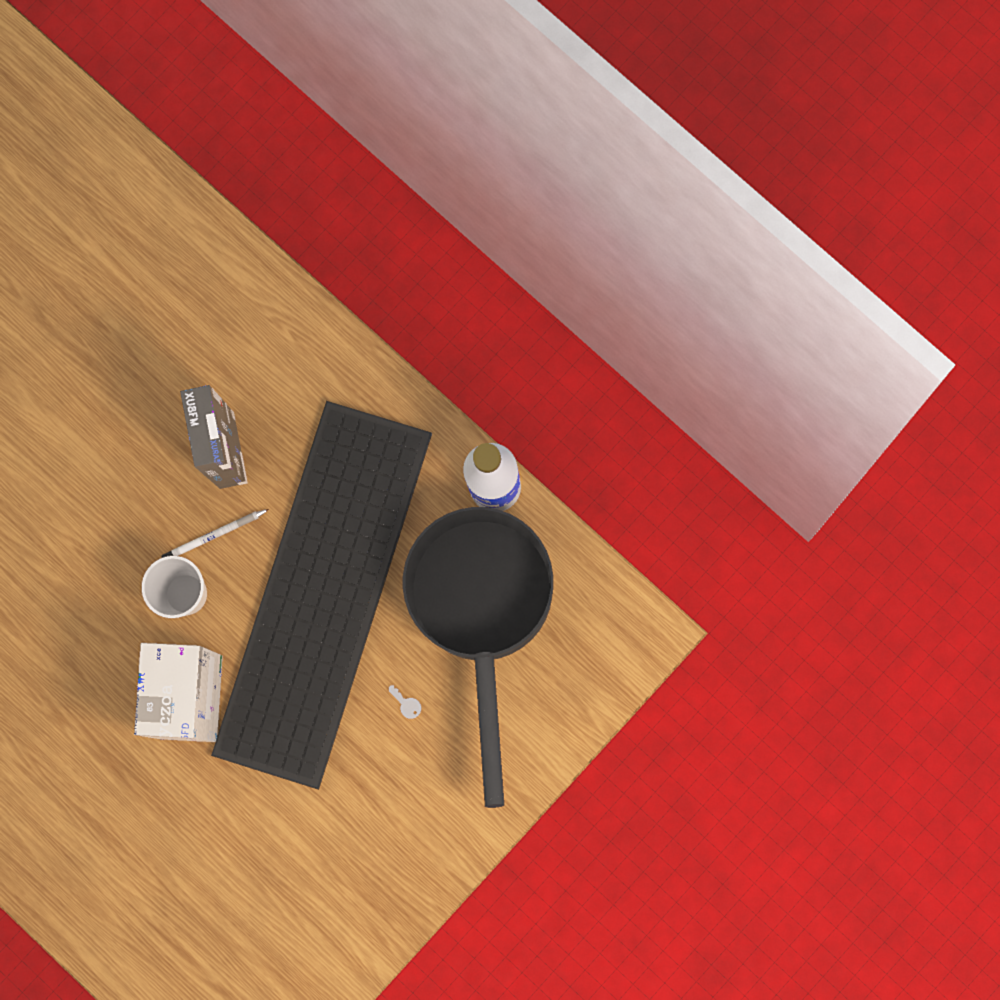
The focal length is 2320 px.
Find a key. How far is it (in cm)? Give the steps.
Pixel: (406, 704)
Edge pixels: (390, 687), (417, 714)
Size in the image = √((417 - 390)² + (714 - 687)²) = 38 px
Real size ≈ 4.5 cm
Depth = focal length · real size / size in the image = 2320 · 4.5 / 38 = 274.7 cm
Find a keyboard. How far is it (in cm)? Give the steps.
Pixel: (322, 595)
Edge pixels: (265, 772), (378, 416)
Size in the image = √((378 - 265)² + (772 - 416)²) = 374 px
Real size ≈ 43.2 cm
Depth = focal length · real size / size in the image = 2320 · 43.2 / 374 = 268.0 cm
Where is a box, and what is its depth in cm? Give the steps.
Pixel: (178, 692)
Edge pixels: (175, 739), (181, 645)
Size in the image = √((181 - 175)² + (739 - 645)²) = 94 px
Real size ≈ 10.2 cm
Depth = focal length · real size / size in the image = 2320 · 10.2 / 94 = 251.7 cm
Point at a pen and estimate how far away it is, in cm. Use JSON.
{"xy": [215, 534], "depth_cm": 270.4}
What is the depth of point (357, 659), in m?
2.673
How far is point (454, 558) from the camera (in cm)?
269.5
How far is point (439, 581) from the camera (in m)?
2.692
